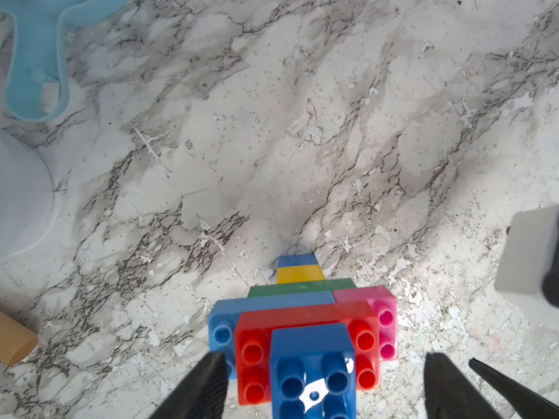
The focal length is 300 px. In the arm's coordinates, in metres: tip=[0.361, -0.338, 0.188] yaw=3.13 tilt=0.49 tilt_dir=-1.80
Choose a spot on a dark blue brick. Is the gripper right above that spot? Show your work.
Dark blue brick: pixel (312, 380)
Where the gripper would land: (317, 347)
Offset right in the image ~ -0.002 m
Offset up in the image ~ -0.011 m
Image right, in the arm's axes = (cos(yaw), sin(yaw)) = (cos(3.13), sin(3.13)) = (-1.000, 0.012)
Image up, in the arm's axes = (-sin(yaw), cos(yaw)) = (-0.012, -1.000)
Move = offset right * image right + offset up * image up = -0.002 * (-1.000, 0.012) + (-0.011) * (-0.012, -1.000) = (0.002, 0.011) m
Target = tip + move = (0.361, -0.338) + (0.002, 0.011) = (0.363, -0.327) m
Distance to move = sqrt(0.002**2 + 0.011**2) = 0.011 m
Lined up (within 0.02 m)? 0.011 < 0.02, so yes
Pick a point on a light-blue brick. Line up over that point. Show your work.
Light-blue brick: pixel (221, 326)
Where the gripper would land: (317, 347)
Offset right in the image ~ -0.039 m
Offset up in the image ~ -0.001 m
Image right, in the arm's axes = (cos(yaw), sin(yaw)) = (cos(3.13), sin(3.13)) = (-1.000, 0.012)
Image up, in the arm's axes = (-sin(yaw), cos(yaw)) = (-0.012, -1.000)
Move = offset right * image right + offset up * image up = -0.039 * (-1.000, 0.012) + (-0.001) * (-0.012, -1.000) = (0.039, 0.001) m
Target = tip + move = (0.361, -0.338) + (0.039, 0.001) = (0.400, -0.337) m
Distance to move = sqrt(0.039**2 + 0.001**2) = 0.039 m
Lined up before the move (within 0.02 m)? 0.039 >= 0.02, so no
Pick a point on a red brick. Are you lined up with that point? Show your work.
Red brick: pixel (255, 353)
Where the gripper would land: (317, 347)
Offset right in the image ~ -0.023 m
Offset up in the image ~ -0.007 m
Image right, in the arm's axes = (cos(yaw), sin(yaw)) = (cos(3.13), sin(3.13)) = (-1.000, 0.012)
Image up, in the arm's axes = (-sin(yaw), cos(yaw)) = (-0.012, -1.000)
Move = offset right * image right + offset up * image up = -0.023 * (-1.000, 0.012) + (-0.007) * (-0.012, -1.000) = (0.023, 0.007) m
Target = tip + move = (0.361, -0.338) + (0.023, 0.007) = (0.384, -0.331) m
Distance to move = sqrt(0.023**2 + 0.007**2) = 0.024 m
Lined up (within 0.02 m)? 0.024 >= 0.02, so no
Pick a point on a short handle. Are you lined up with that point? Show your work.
Short handle: pixel (38, 50)
Where the gripper would land: (317, 347)
Offset right in the image ~ -0.186 m
Offset up in the image ~ 0.149 m
Image right, in the arm's axes = (cos(yaw), sin(yaw)) = (cos(3.13), sin(3.13)) = (-1.000, 0.012)
Image up, in the arm's axes = (-sin(yaw), cos(yaw)) = (-0.012, -1.000)
Move = offset right * image right + offset up * image up = -0.186 * (-1.000, 0.012) + 0.149 * (-0.012, -1.000) = (0.184, -0.151) m
Target = tip + move = (0.361, -0.338) + (0.184, -0.151) = (0.545, -0.489) m
Distance to move = sqrt(0.184**2 + (-0.151)**2) = 0.238 m
Lined up (within 0.02 m)? 0.238 >= 0.02, so no
